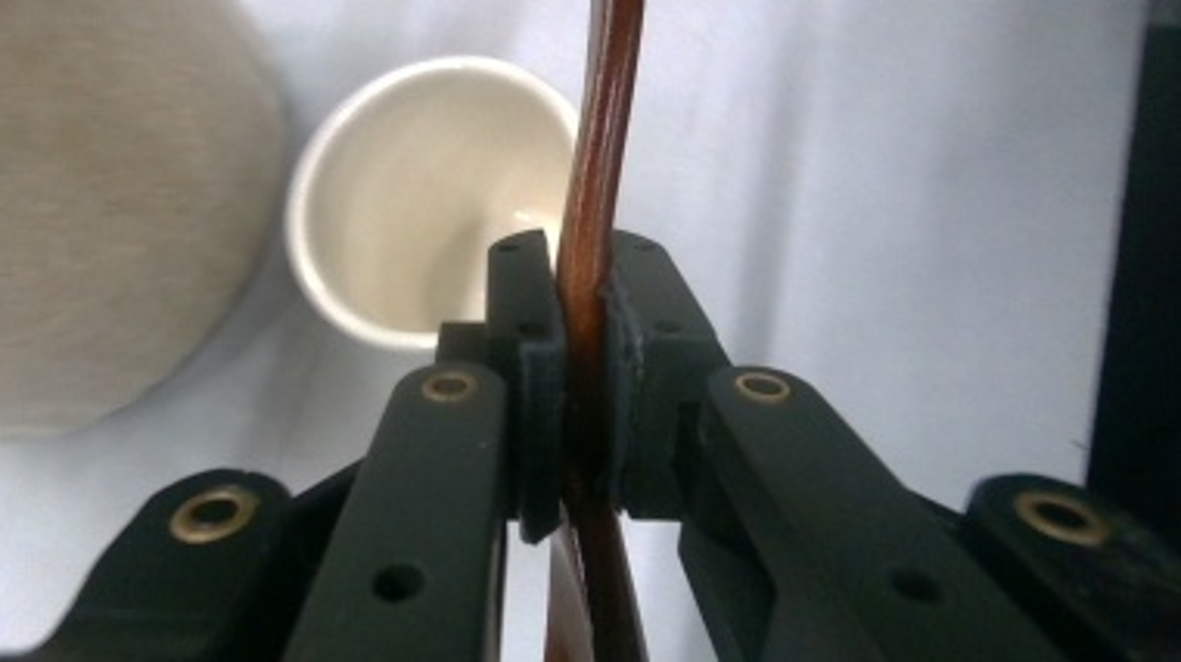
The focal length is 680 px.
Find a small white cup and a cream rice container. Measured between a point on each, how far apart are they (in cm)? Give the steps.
Small white cup: at (430, 197), depth ≈ 17.4 cm
Cream rice container: at (35, 212), depth ≈ 13.3 cm
Offset across the image ≈ 7.4 cm
Depth offset = 17.4 - 13.3 = 4.1 cm
Straight-line distance = √(offset across the image² + depth offset²) = √(7.4² + 4.1²) = 8.5 cm
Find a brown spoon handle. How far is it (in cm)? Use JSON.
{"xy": [595, 166], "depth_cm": 9.9}
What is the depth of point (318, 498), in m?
0.07
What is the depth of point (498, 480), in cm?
6.7
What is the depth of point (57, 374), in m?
0.16
